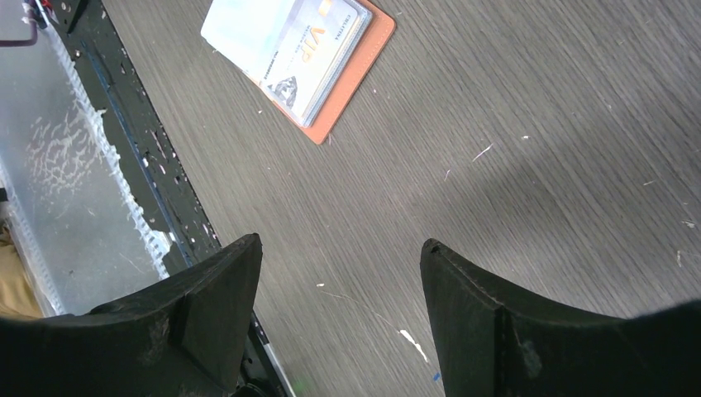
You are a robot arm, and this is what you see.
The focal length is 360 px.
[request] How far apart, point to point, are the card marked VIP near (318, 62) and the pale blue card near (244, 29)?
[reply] Roughly 7.9 centimetres in a straight line.
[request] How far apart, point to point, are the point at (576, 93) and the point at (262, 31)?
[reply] Roughly 22.4 centimetres in a straight line.
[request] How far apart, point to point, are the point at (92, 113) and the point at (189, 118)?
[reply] Roughly 19.5 centimetres in a straight line.
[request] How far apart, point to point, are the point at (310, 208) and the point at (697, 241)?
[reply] Roughly 23.9 centimetres in a straight line.
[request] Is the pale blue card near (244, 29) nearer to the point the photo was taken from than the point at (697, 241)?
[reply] No
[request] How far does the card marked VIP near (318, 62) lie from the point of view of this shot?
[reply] Somewhere near 25.8 centimetres.
